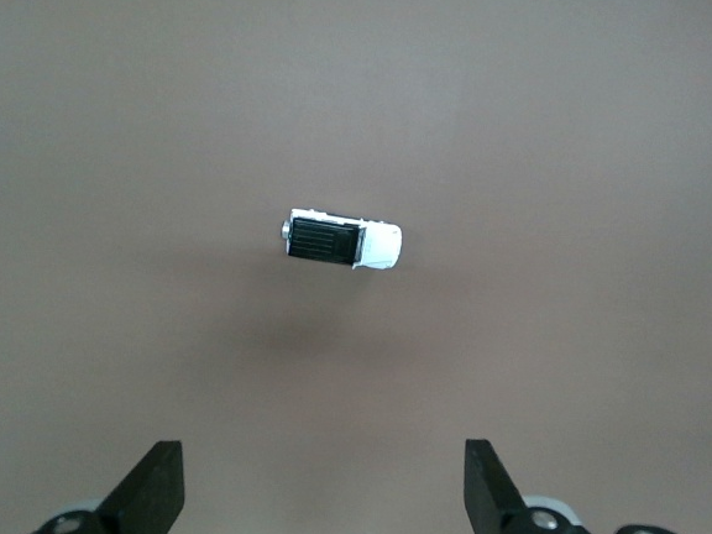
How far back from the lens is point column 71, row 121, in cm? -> 51.6 centimeters
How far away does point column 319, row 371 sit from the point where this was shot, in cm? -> 58.5 centimeters
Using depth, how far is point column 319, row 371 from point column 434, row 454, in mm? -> 187 millimeters
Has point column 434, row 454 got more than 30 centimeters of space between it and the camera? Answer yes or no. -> yes
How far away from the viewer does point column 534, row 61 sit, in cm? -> 51.8 centimeters
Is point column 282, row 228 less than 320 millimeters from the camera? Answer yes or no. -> no
